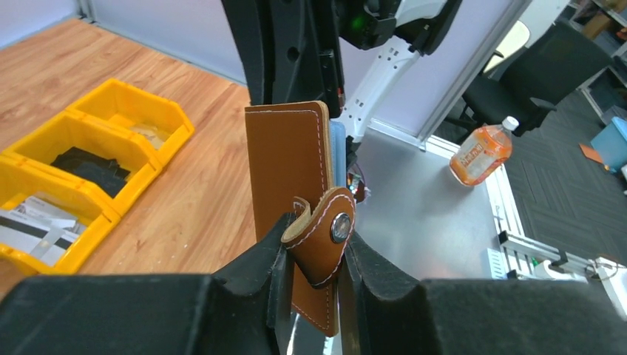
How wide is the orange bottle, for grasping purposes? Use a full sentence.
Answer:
For the orange bottle, the width is 0.104 metres.
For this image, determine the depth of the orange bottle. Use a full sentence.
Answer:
In this image, the depth of the orange bottle is roughly 0.790 metres.
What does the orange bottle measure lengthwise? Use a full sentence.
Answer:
Based on the photo, the length of the orange bottle is estimated at 0.200 metres.
